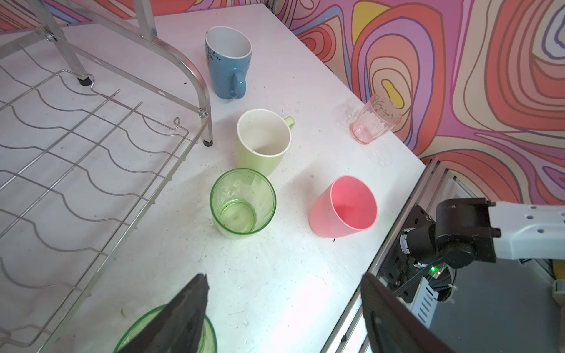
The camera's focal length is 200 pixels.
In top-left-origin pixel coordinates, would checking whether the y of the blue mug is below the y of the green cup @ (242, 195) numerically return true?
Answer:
yes
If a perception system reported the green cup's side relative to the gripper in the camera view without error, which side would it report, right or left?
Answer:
left
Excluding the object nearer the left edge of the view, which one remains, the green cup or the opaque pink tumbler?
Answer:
the opaque pink tumbler
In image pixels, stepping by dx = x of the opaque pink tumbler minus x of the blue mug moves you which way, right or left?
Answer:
right
